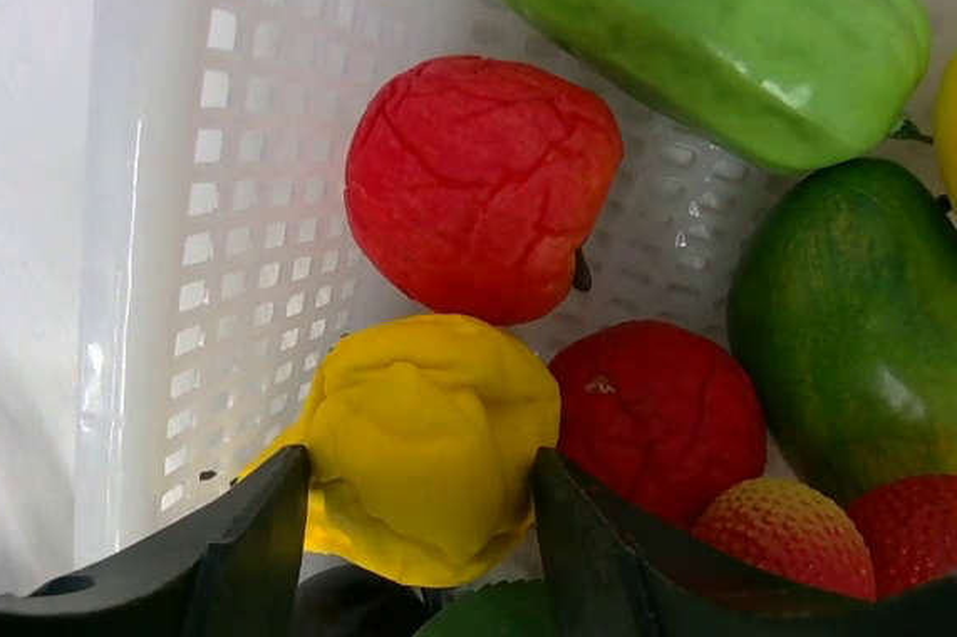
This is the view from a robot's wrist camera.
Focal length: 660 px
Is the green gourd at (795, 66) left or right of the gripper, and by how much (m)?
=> 0.081 m right
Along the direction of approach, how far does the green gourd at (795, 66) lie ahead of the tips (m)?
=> 0.058 m
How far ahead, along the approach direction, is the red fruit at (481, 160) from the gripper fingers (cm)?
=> 4.5 cm
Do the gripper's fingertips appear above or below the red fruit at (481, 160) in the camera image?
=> below
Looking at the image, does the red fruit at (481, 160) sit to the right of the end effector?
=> yep
